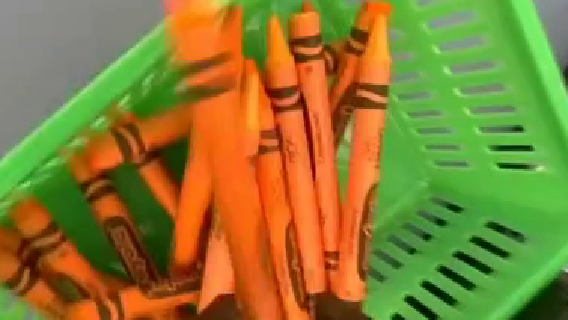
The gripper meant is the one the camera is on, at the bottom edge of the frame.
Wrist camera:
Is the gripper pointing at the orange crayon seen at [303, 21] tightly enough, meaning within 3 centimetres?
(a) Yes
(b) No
(b) No
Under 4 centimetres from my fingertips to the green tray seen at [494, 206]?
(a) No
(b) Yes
(a) No
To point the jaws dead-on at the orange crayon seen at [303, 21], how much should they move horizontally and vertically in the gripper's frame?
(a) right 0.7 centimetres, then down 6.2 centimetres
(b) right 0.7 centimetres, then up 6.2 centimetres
(b) right 0.7 centimetres, then up 6.2 centimetres
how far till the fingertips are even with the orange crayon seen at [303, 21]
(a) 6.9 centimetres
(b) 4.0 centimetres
(b) 4.0 centimetres
